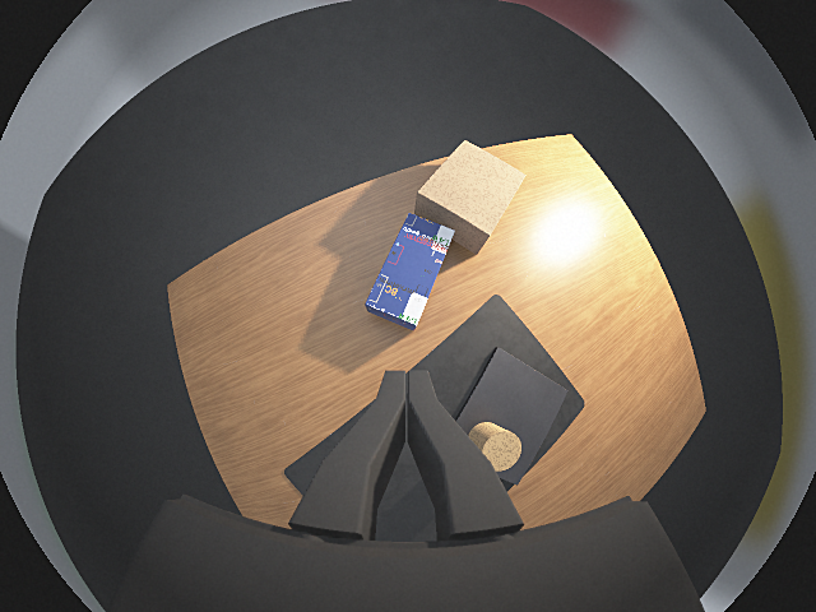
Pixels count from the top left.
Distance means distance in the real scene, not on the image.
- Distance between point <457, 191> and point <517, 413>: 29.6 cm
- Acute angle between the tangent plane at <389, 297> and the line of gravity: 90°
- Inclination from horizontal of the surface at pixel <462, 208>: 1°
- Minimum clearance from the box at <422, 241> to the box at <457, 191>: 0.8 cm
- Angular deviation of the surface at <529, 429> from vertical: 90°
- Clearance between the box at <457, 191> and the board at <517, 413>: 13.1 cm
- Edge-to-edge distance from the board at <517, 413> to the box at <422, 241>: 10.2 cm
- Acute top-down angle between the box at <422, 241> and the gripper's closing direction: 68°
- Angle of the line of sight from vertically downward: 14°
